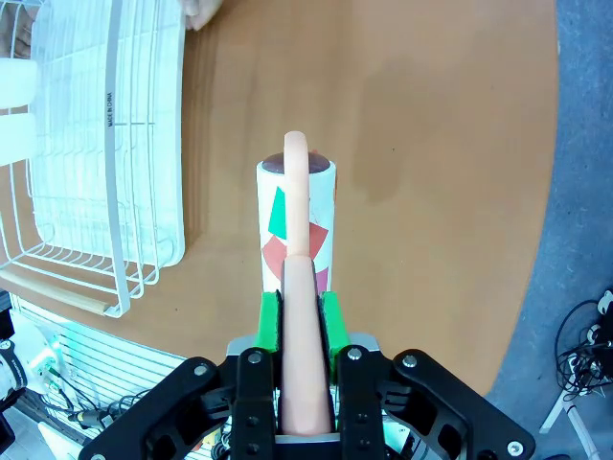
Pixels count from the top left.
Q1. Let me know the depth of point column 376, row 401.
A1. about 85 mm

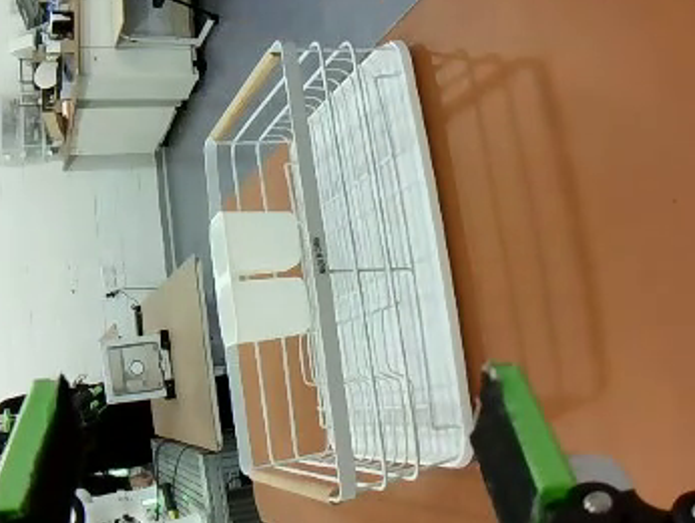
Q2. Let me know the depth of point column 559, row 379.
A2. about 556 mm

